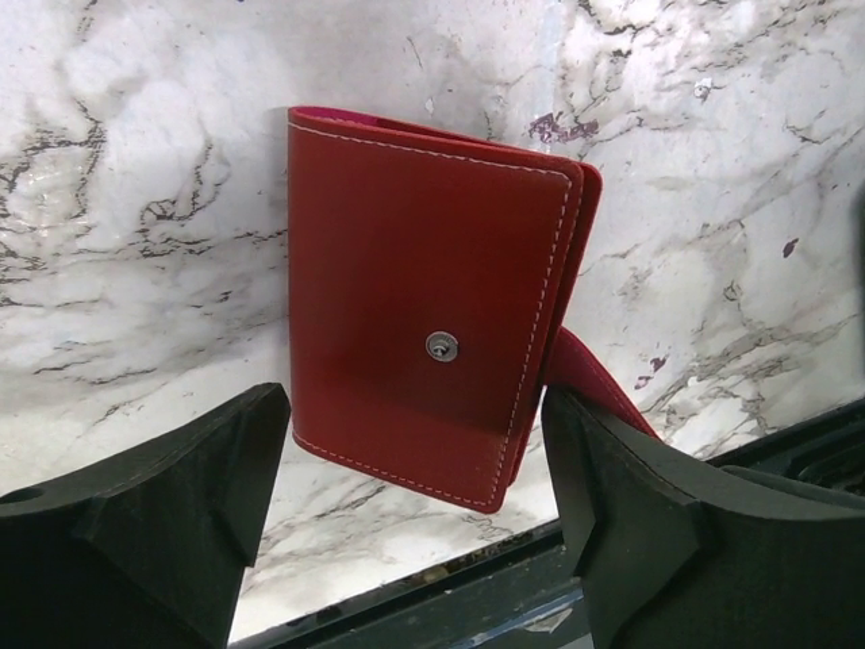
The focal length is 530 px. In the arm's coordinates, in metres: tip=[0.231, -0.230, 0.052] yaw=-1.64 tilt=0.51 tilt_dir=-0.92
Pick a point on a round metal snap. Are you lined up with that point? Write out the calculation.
Round metal snap: at (442, 345)
Where the gripper would land: (413, 398)
Gap right in the image ≈ 0.007 m
Gap up in the image ≈ 0.019 m
Image right, in the arm's axes = (cos(yaw), sin(yaw)) = (cos(-1.64), sin(-1.64)) = (-0.069, -0.998)
Image up, in the arm's axes = (-sin(yaw), cos(yaw)) = (0.998, -0.069)
Move = gap right · image right + gap up · image up = 0.007 · (-0.069, -0.998) + 0.019 · (0.998, -0.069) = (0.018, -0.008) m
New position = tip + move = (0.231, -0.230) + (0.018, -0.008) = (0.249, -0.238) m
Distance to move = √(0.018² + (-0.008)²) = 0.01970 m
Lined up (within 0.02 m)? 0.01970 < 0.02, so yes
